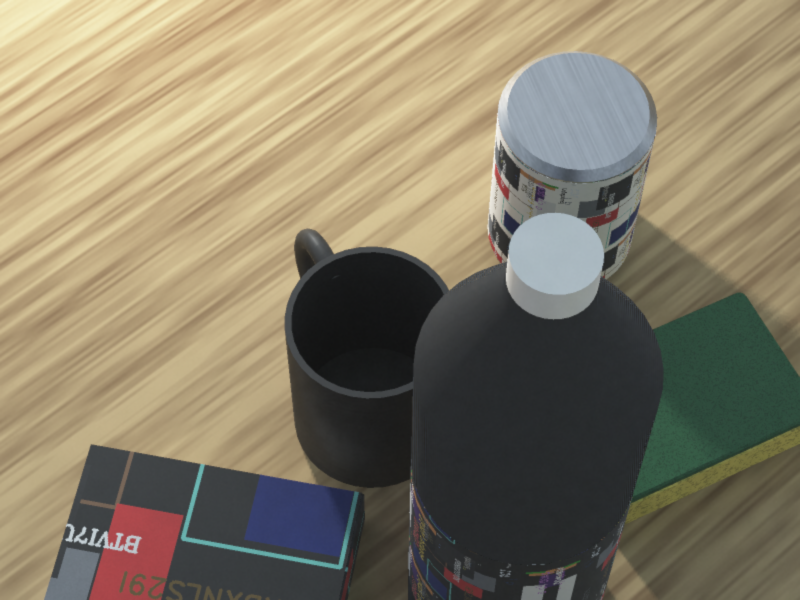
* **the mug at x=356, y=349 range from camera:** 90.6 cm
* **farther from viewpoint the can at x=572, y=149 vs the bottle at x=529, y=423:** The can
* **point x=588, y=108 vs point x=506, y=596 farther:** Point x=588, y=108
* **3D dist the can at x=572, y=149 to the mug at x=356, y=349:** 15.3 cm
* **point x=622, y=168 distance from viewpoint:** 83.6 cm
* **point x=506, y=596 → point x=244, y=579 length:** 14.8 cm
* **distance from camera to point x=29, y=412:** 89.3 cm
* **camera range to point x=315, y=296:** 83.8 cm
